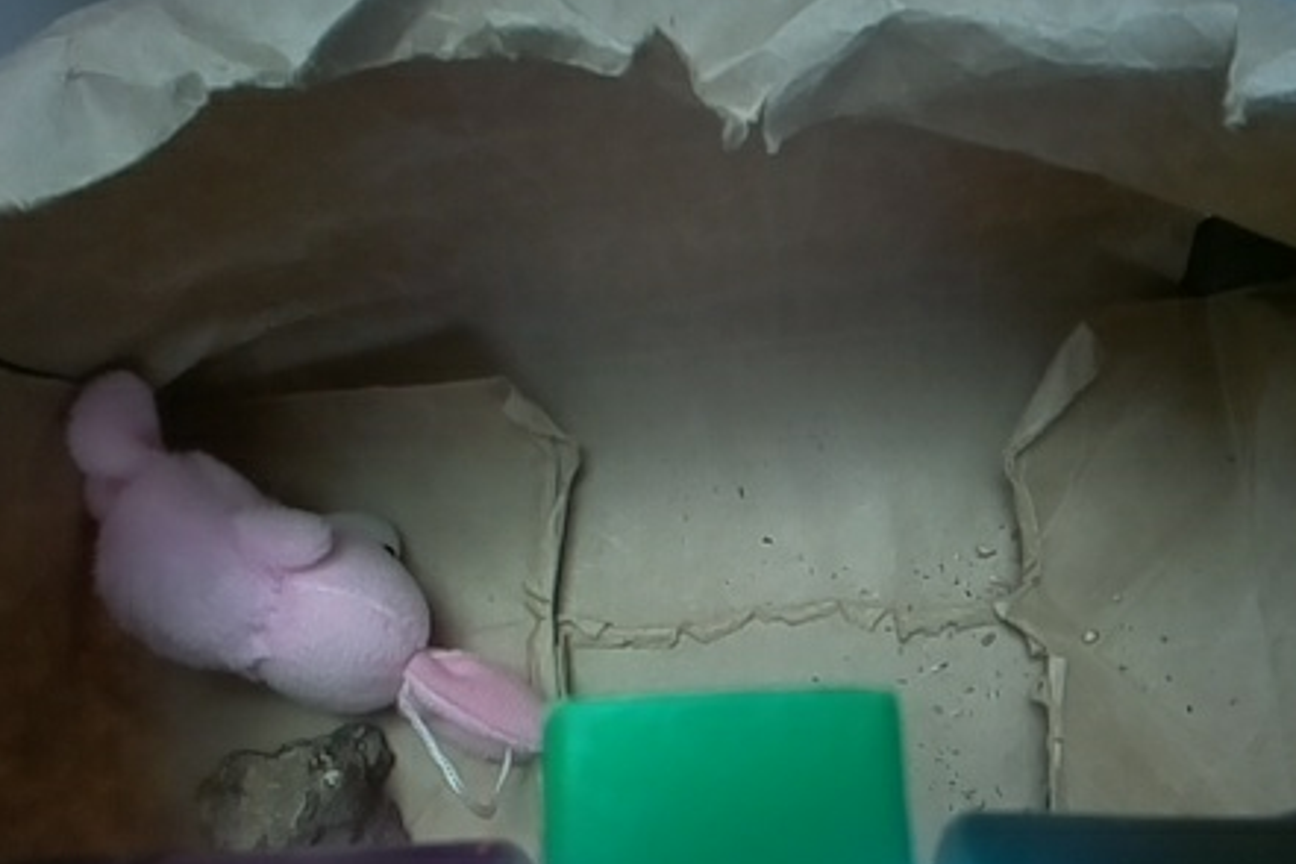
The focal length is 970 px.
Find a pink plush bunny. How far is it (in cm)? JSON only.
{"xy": [260, 589], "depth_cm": 18.3}
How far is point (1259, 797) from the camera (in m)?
0.21
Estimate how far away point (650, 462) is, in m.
0.23
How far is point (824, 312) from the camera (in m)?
0.23
